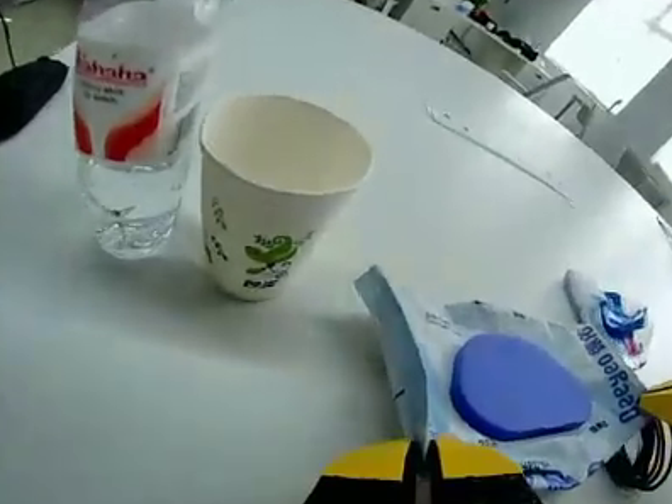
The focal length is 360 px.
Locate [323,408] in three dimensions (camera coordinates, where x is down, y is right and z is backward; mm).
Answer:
(73, -9, -159)

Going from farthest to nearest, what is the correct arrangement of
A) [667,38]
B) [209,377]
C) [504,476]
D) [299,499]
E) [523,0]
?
1. [523,0]
2. [667,38]
3. [209,377]
4. [299,499]
5. [504,476]

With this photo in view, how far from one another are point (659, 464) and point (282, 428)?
0.332 metres

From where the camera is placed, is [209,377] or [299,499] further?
[209,377]

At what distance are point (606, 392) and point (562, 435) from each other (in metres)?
0.065

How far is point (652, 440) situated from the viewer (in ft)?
0.652

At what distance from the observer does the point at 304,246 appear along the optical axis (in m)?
0.154

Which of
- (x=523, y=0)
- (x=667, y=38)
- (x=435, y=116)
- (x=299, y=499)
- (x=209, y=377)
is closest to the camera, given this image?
(x=299, y=499)

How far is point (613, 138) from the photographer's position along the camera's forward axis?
1.297 metres

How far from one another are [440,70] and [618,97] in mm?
3340

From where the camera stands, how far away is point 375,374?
7.10 inches

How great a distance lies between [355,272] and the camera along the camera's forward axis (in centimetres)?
22.1

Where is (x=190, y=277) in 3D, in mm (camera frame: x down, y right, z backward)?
(12, -77, -177)

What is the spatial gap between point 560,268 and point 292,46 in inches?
16.90

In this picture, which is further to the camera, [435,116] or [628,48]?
[628,48]

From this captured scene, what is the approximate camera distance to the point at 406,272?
0.238 meters

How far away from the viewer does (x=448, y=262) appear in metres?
0.263

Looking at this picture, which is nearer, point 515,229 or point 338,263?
point 338,263

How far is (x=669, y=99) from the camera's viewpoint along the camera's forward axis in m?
1.852

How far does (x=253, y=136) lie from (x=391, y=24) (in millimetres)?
788

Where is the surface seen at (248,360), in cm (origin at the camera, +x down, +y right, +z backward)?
(4.9, -4.3, -16.2)

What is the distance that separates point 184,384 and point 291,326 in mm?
63

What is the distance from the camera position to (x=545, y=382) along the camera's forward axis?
6.78 inches
